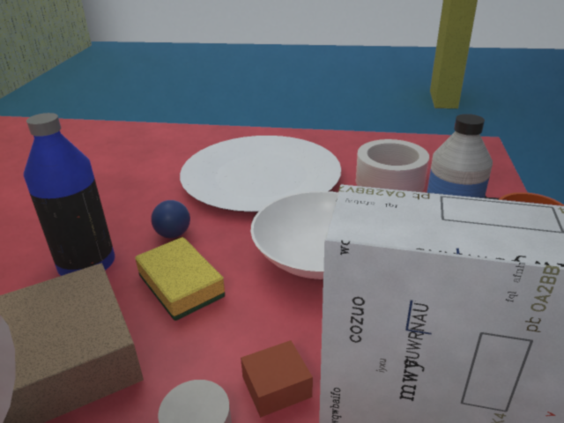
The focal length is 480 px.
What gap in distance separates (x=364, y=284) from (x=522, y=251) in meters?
0.08

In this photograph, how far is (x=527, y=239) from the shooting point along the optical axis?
245 millimetres

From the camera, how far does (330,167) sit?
2.489 ft

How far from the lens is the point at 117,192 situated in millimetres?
736

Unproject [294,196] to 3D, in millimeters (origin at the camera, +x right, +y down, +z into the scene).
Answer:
(17, -20, 634)

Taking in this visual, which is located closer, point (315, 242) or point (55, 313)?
point (55, 313)

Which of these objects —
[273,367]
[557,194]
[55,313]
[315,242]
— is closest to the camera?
[273,367]

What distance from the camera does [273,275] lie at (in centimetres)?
56.4

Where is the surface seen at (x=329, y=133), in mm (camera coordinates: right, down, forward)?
(88, -145, 902)

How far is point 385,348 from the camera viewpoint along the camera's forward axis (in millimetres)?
280

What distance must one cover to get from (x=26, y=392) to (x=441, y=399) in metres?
0.32

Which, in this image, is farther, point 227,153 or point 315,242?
point 227,153

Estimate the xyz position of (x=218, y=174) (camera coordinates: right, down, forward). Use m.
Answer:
(-0.102, -0.060, 0.769)

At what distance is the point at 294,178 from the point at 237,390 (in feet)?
1.27

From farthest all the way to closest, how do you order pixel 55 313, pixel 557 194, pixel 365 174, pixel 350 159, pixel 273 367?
pixel 557 194
pixel 350 159
pixel 365 174
pixel 55 313
pixel 273 367

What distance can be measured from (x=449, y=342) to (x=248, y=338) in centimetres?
25.7

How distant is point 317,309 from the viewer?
0.52 metres

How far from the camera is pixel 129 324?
503 mm

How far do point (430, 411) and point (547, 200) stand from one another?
297 millimetres

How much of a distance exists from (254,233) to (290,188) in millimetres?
177

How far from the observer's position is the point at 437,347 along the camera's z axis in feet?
0.89

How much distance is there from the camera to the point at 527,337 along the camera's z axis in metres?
0.25

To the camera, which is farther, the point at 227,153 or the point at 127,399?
the point at 227,153
